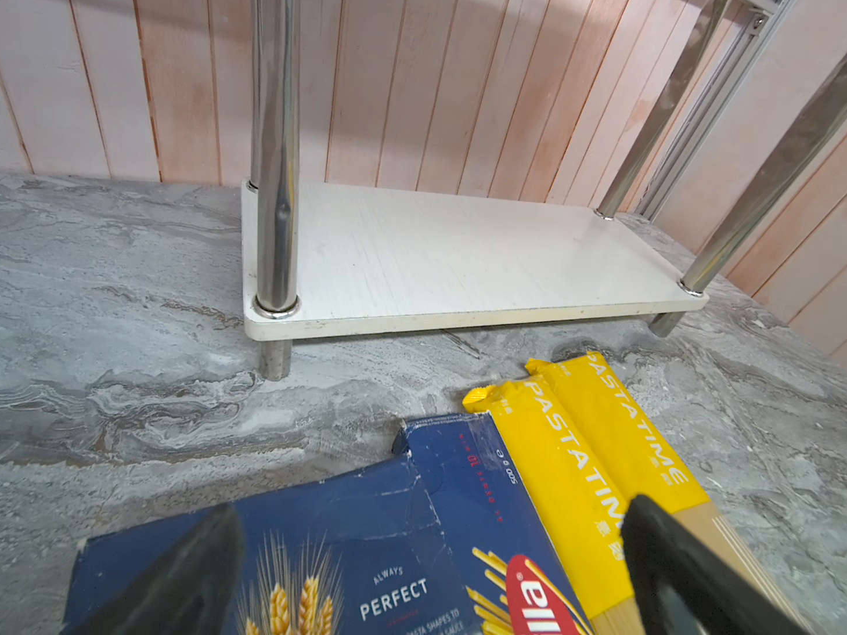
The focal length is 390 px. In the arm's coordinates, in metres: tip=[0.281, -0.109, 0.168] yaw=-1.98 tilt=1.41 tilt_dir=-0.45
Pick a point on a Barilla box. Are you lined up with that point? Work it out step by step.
Barilla box: pixel (328, 556)
Where the gripper would land if lowered straight down: below the image
Error right in the image ≈ -0.023 m
Error up in the image ≈ 0.022 m
Image right, in the arm's axes = (cos(yaw), sin(yaw)) = (cos(-1.98), sin(-1.98)) = (-0.398, -0.917)
Image up, in the arm's axes = (-sin(yaw), cos(yaw)) = (0.917, -0.398)
Move = error right · image right + error up · image up = -0.023 · (-0.398, -0.917) + 0.022 · (0.917, -0.398) = (0.029, 0.012) m
Target = tip + move = (0.281, -0.109) + (0.029, 0.012) = (0.310, -0.097) m
Distance to move = √(0.029² + 0.012²) = 0.031 m
Lined up (within 0.02 m)? 0.031 ≥ 0.02, so no
